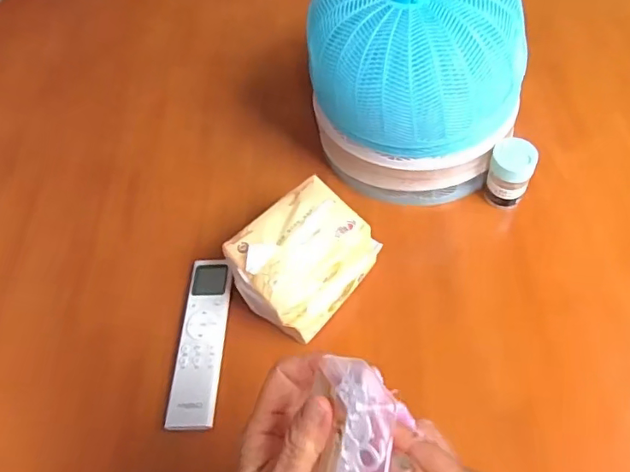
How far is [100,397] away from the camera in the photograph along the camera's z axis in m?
0.575

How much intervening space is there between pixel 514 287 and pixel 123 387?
0.419 m

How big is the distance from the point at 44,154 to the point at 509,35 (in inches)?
23.49

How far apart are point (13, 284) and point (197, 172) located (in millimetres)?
237

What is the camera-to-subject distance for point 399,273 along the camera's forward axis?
1.914 feet

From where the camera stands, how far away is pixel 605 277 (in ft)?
1.843

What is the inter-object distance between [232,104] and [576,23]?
53.7 cm

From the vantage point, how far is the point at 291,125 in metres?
0.716

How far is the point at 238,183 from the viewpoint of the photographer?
67.2 centimetres

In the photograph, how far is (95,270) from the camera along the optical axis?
0.644 m

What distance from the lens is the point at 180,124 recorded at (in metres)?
0.723

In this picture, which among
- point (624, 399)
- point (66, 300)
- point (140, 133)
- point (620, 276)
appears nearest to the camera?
point (624, 399)

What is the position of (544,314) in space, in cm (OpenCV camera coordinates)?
(24.3, 8.2, 54.2)

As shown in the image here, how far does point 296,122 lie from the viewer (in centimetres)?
71.7

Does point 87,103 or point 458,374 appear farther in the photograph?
point 87,103

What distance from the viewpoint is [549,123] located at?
659 millimetres

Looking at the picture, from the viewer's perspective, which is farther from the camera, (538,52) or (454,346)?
(538,52)

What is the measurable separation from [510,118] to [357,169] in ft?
0.616

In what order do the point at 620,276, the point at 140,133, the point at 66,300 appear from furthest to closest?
the point at 140,133, the point at 66,300, the point at 620,276

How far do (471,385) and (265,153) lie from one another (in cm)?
37.8

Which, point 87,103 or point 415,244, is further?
point 87,103

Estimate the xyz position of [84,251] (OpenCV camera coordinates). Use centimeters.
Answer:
(-26.8, 1.5, 65.7)

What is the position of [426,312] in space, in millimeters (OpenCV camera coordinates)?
(120, 80, 558)
